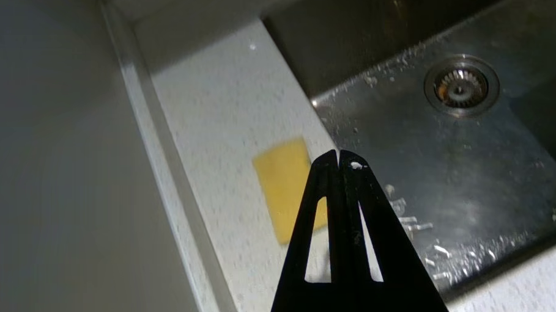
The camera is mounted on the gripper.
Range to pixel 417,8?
about 63.6 cm
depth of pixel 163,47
about 49.5 cm
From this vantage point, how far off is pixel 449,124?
about 61.4 cm
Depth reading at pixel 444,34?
about 68.5 cm
